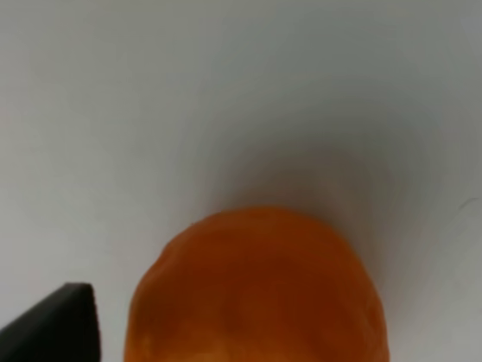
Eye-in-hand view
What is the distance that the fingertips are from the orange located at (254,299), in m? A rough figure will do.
Looks like 0.01 metres.
